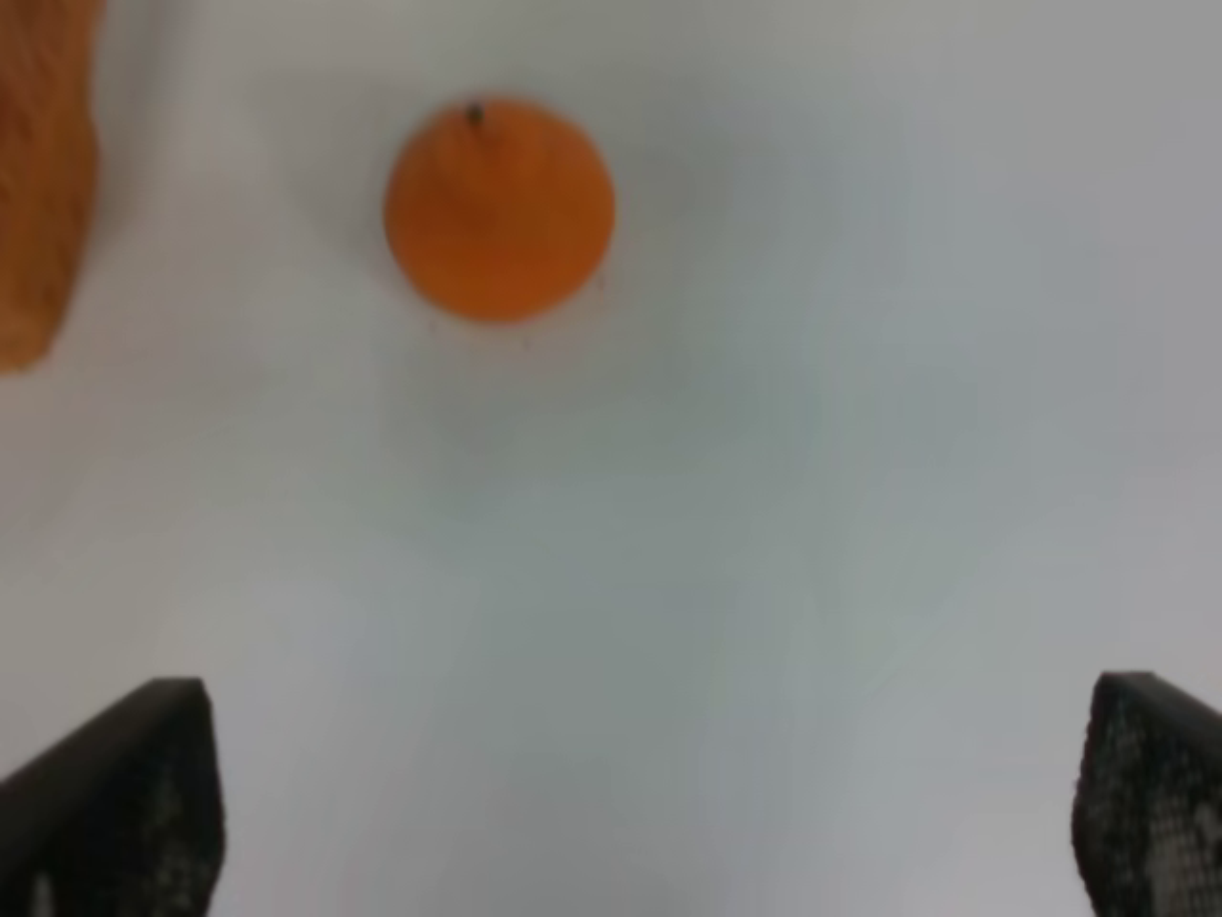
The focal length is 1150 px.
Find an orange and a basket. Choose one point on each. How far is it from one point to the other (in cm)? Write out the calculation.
Orange: pixel (501, 207), depth ~ 39.0 cm
Basket: pixel (39, 174), depth ~ 39.4 cm
Gap in the image plane ~ 15.7 cm
Depth gap = 39.4 - 39.0 = 0.4 cm
Distance = sqrt(gap in the image plane**2 + depth gap**2) = sqrt(15.7**2 + 0.4**2) = 15.7 cm
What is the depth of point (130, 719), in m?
0.104
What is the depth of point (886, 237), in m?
0.454
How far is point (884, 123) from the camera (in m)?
0.473
